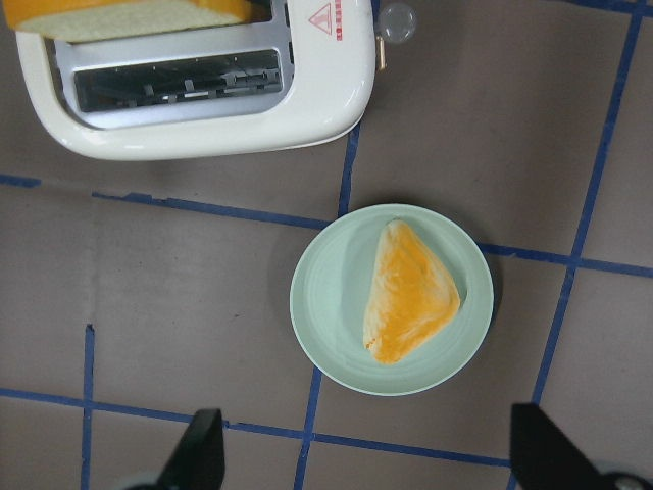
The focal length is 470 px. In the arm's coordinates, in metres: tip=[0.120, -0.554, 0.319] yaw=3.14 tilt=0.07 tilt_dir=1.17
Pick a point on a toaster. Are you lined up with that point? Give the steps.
Toaster: pixel (204, 102)
Going straight down, the gripper lands at: (350, 252)
Gap right in the image ≈ -0.093 m
Gap up in the image ≈ 0.126 m
Image right, in the arm's axes = (cos(yaw), sin(yaw)) = (cos(3.14), sin(3.14)) = (-1.000, 0.002)
Image up, in the arm's axes = (-sin(yaw), cos(yaw)) = (-0.002, -1.000)
Move = gap right · image right + gap up · image up = -0.093 · (-1.000, 0.002) + 0.126 · (-0.002, -1.000) = (0.093, -0.126) m
Goal = tip + move = (0.120, -0.554) + (0.093, -0.126) = (0.213, -0.680) m
Length of the move = √(0.093² + (-0.126)²) = 0.157 m
Lined up (within 0.02 m)? 0.157 ≥ 0.02, so no
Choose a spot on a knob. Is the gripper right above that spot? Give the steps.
Knob: pixel (396, 22)
Going straight down, the gripper lands at: (350, 252)
Gap right in the image ≈ 0.029 m
Gap up in the image ≈ 0.174 m
Image right, in the arm's axes = (cos(yaw), sin(yaw)) = (cos(3.14), sin(3.14)) = (-1.000, 0.002)
Image up, in the arm's axes = (-sin(yaw), cos(yaw)) = (-0.002, -1.000)
Move = gap right · image right + gap up · image up = 0.029 · (-1.000, 0.002) + 0.174 · (-0.002, -1.000) = (-0.029, -0.174) m
Goal = tip + move = (0.120, -0.554) + (-0.029, -0.174) = (0.091, -0.728) m
Length of the move = √((-0.029)² + (-0.174)²) = 0.176 m
Lined up (within 0.02 m)? 0.176 ≥ 0.02, so no
